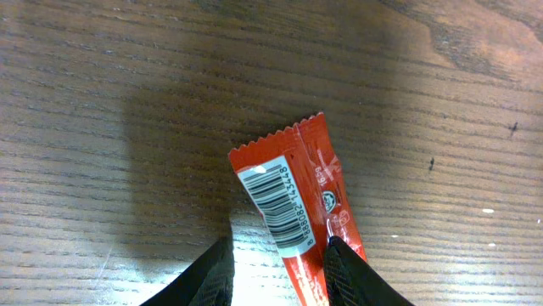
Which is at a greater distance from the camera, pixel (519,206) or the packet at (308,208)?

pixel (519,206)

Report the depth value at pixel (125,165).

around 83 millimeters

how far is it pixel (28,209) to the packet at (308,208)

around 83 millimeters

Guess how far pixel (28,209) is from the lens.

around 80 millimeters

What distance is pixel (264,288) from the camera at?

around 102 millimeters

Estimate how far from the lens pixel (215,225) is.

around 93 millimeters

Estimate the real-world distance between pixel (144,103) and pixel (264,288).

around 77 millimeters

